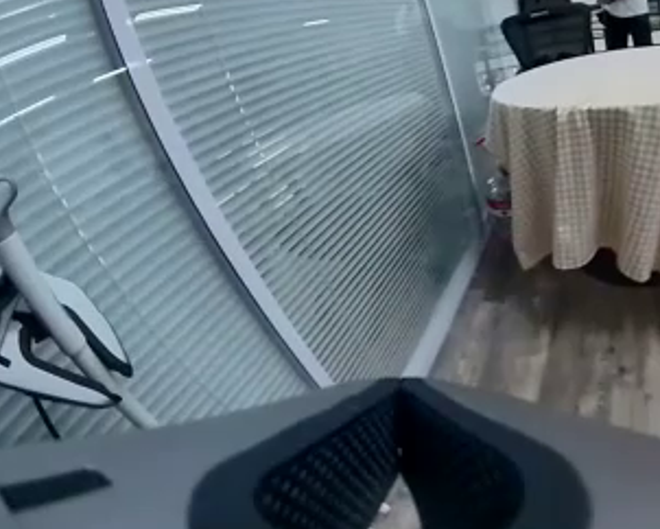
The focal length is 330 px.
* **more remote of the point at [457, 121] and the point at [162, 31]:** The point at [457, 121]
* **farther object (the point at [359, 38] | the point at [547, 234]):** The point at [547, 234]
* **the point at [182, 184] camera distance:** 19.5 inches
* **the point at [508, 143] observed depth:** 33.8 inches
